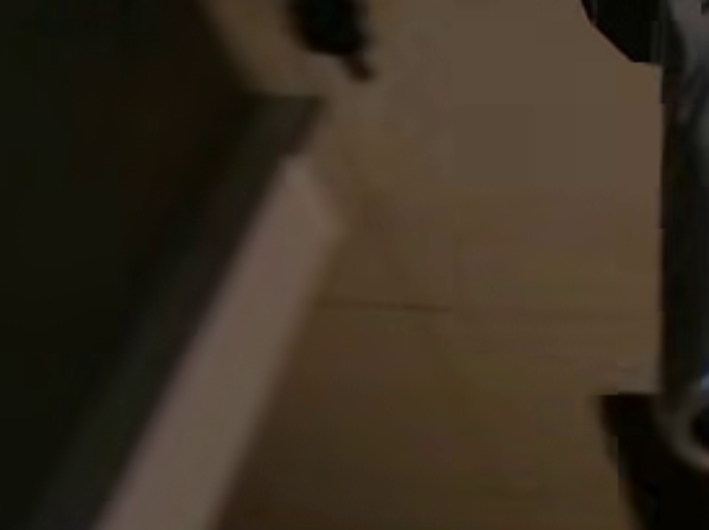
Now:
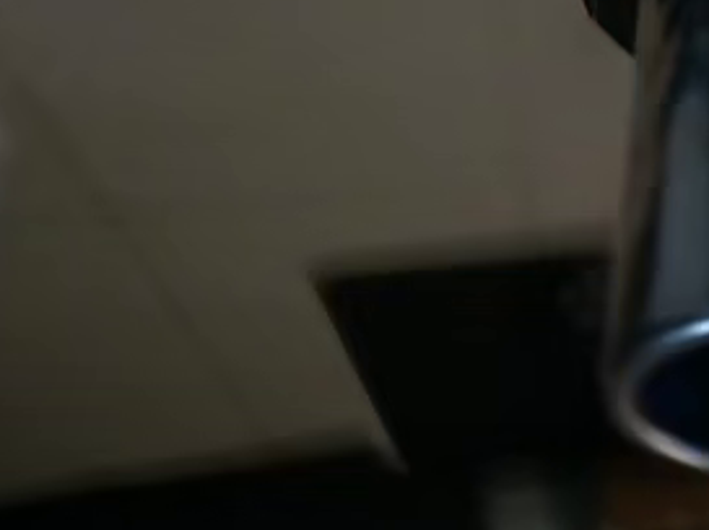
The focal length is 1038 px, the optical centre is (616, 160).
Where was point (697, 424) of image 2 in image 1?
on the gripper
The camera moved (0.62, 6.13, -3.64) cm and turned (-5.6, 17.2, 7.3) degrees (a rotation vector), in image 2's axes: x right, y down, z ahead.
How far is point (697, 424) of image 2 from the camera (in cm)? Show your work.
Match in image 1: it moves with the camera, so can't triangulate
Depth ≈ 6.6 cm
